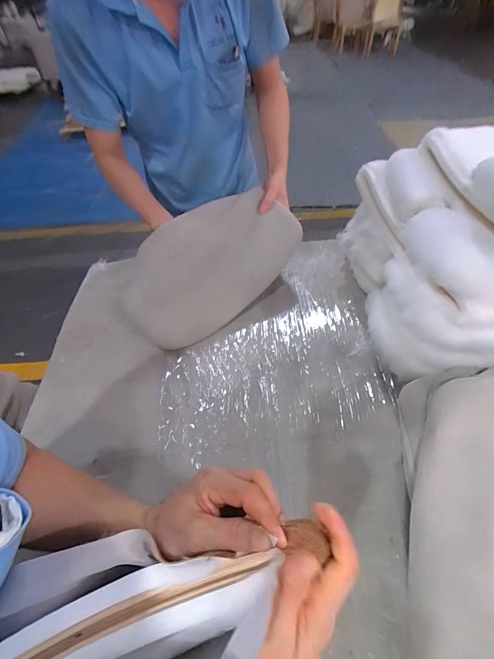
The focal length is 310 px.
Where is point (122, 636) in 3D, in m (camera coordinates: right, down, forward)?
(-0.099, 0.244, 0.247)

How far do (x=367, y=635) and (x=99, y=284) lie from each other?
2.970 feet

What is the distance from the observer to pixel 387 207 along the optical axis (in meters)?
0.640

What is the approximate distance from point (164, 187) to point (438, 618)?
0.996 m

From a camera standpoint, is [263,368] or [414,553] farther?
[263,368]

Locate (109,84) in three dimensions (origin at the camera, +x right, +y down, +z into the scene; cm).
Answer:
(-28.0, -50.0, 63.4)

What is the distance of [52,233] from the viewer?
7.819 ft

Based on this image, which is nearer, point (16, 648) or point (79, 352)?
point (16, 648)

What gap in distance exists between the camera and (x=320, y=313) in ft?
2.517

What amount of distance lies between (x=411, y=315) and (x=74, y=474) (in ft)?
1.872

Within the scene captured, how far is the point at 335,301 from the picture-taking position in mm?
797

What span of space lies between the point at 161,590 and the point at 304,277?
706 millimetres

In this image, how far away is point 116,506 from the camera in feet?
1.079

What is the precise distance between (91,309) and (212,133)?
0.540 meters

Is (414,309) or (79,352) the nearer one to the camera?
(414,309)

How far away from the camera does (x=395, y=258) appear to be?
2.014 ft

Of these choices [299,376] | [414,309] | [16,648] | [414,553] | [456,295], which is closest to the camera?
[16,648]

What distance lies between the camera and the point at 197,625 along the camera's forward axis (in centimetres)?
24.7

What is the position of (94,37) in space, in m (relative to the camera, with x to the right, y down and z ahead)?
(-0.273, -0.521, 0.556)

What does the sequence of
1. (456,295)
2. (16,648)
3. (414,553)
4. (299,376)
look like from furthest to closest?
(299,376) > (456,295) > (414,553) > (16,648)

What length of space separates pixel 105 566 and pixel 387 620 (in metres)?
0.379

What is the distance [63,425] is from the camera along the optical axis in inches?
23.06

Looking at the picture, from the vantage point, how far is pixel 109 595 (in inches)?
10.48
